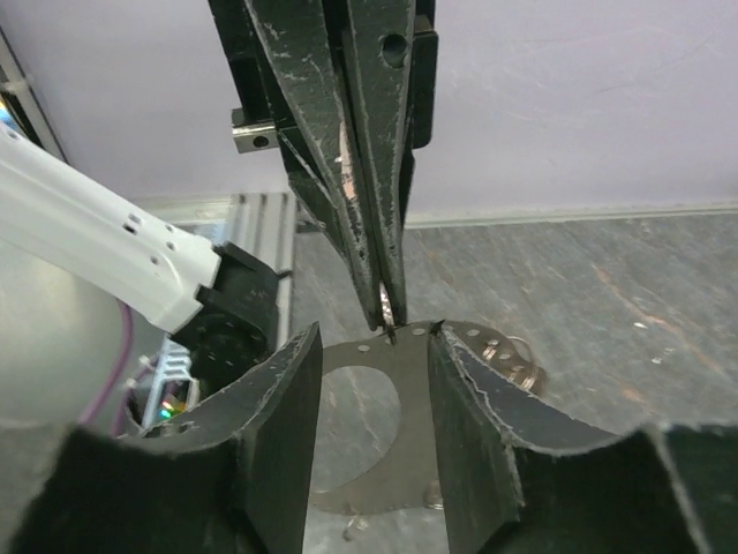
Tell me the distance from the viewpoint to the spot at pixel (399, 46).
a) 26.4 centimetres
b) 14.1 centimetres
b)
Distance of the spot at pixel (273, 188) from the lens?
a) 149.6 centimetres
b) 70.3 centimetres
b)
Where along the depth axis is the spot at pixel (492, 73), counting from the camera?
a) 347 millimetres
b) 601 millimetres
b)
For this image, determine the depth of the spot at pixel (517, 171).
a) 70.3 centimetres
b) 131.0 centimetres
a)
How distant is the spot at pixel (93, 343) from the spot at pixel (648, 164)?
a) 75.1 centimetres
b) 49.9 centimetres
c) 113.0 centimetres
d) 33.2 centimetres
a)
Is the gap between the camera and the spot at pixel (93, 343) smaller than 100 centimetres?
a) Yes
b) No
a)
